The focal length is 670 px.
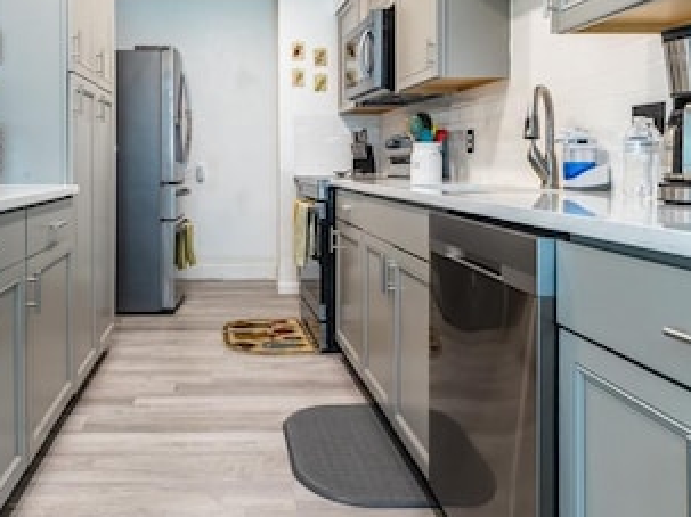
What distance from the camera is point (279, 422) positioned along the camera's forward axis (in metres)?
2.77

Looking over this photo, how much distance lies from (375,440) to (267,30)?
426 centimetres

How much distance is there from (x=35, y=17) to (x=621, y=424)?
2.43 metres

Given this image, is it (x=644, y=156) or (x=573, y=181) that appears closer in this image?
(x=644, y=156)

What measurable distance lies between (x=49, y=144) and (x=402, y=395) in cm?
165

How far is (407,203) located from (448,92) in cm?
160

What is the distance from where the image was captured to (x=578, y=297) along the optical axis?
4.32 feet

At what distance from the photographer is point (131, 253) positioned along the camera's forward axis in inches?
176

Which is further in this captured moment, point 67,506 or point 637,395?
point 67,506

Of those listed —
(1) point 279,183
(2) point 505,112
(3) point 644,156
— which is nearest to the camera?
(3) point 644,156

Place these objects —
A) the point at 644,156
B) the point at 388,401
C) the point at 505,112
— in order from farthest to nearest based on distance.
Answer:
the point at 505,112, the point at 388,401, the point at 644,156

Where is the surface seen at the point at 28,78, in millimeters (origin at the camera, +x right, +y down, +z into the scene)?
(-1282, -725, 2482)

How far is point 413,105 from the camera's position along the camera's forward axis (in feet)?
14.1

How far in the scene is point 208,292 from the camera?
5.37m

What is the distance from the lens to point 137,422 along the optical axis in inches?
105

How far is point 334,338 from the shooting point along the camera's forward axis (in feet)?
12.6

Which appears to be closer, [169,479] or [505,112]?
[169,479]

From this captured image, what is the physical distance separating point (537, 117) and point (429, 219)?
1001 millimetres

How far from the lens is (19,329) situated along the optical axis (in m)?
1.89

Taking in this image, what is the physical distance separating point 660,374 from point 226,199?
5.09 metres

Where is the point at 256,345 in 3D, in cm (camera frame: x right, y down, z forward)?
(-52, 48, 388)

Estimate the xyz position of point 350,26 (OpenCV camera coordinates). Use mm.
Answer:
(23, -1628, 4604)

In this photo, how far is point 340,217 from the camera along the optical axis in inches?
141
